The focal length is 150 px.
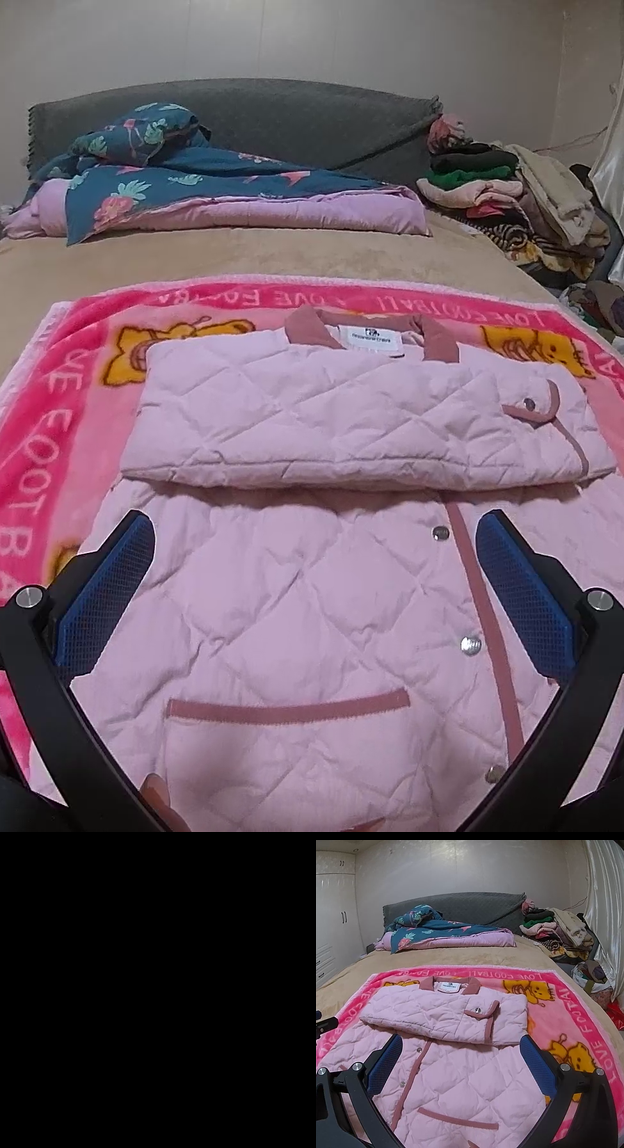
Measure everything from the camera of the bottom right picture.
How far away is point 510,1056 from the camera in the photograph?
29.0 centimetres

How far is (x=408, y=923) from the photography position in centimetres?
134.6

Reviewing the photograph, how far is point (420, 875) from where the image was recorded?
1.610 m

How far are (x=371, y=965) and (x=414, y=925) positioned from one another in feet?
2.099

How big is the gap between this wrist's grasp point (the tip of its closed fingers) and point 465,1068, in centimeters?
18.0

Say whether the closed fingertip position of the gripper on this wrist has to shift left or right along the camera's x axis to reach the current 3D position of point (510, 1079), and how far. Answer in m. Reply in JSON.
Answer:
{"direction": "right", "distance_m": 0.087}

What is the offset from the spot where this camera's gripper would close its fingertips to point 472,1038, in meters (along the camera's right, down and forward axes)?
(0.013, 0.056, 0.171)

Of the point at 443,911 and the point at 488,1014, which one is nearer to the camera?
the point at 488,1014

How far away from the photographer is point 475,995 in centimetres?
42.0

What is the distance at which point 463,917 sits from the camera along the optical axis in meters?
1.798

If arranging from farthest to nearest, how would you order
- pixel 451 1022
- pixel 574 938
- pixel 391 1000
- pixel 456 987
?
1. pixel 574 938
2. pixel 456 987
3. pixel 391 1000
4. pixel 451 1022

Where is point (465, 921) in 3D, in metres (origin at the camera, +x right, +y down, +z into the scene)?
(-0.052, -0.999, 1.816)

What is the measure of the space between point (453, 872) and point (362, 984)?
2.037 m

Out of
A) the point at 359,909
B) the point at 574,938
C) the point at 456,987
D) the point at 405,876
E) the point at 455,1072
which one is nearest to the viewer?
the point at 455,1072

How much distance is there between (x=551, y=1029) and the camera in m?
0.378

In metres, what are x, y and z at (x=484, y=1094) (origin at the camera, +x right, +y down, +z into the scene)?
(0.030, 0.182, 0.216)

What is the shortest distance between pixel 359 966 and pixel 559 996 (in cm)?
153.5

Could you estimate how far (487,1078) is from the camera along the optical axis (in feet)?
0.806

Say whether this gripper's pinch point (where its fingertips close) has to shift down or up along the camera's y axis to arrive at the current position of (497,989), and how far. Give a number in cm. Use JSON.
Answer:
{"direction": "up", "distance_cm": 5.8}

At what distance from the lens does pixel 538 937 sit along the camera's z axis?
144.7cm

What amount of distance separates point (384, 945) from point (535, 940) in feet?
5.754

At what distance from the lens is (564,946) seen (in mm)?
1371

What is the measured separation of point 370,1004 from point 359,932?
2.737m

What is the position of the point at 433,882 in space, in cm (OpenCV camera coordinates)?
(-52.2, -171.8, 169.5)

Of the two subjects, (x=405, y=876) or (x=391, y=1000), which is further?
(x=405, y=876)

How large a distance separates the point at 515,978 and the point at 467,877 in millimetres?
1945

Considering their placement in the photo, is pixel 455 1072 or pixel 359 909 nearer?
pixel 455 1072
